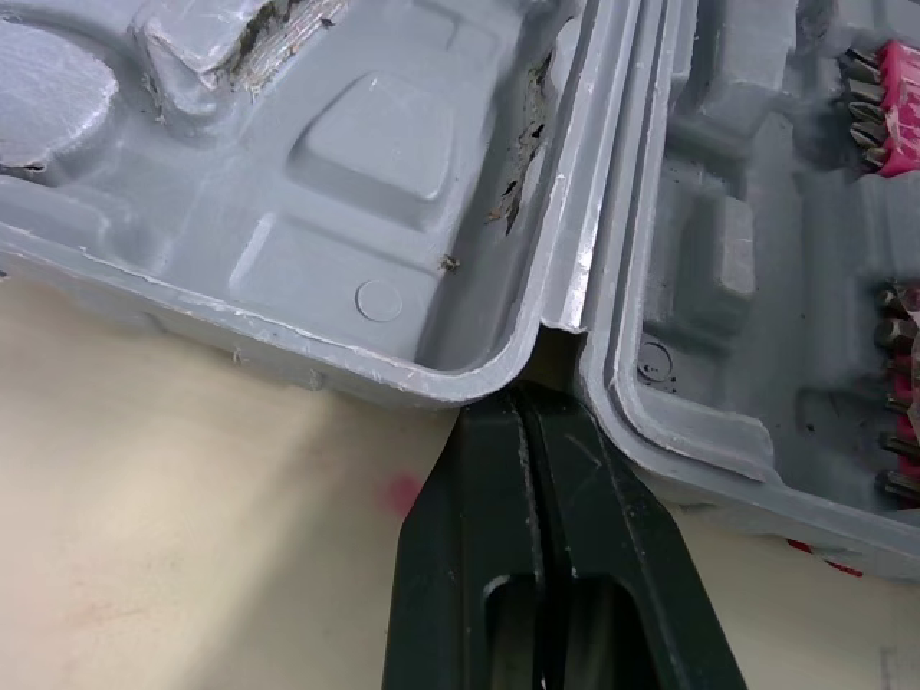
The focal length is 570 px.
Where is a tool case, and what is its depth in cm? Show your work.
Location: (352, 194)
Edges: (65, 290), (876, 290)
Apparent span = 876 - 65 = 811 px
True span ~ 14.7 cm
Depth = focal length * true span / apparent span = 570 * 14.7 / 811 = 10.3 cm
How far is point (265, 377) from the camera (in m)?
0.097
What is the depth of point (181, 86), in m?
0.094
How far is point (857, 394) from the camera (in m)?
0.109
